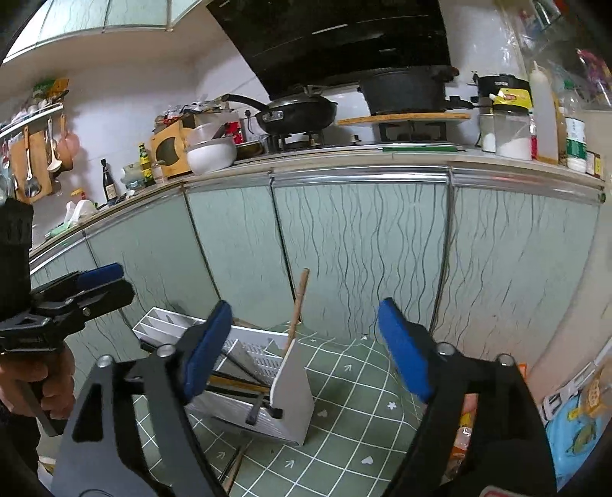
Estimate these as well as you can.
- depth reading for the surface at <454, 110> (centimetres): 52
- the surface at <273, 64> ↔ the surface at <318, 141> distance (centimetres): 47
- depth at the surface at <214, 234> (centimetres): 86
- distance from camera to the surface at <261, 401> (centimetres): 17
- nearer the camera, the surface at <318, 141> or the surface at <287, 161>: surface at <287, 161>
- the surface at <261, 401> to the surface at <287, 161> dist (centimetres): 53
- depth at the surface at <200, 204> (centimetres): 83
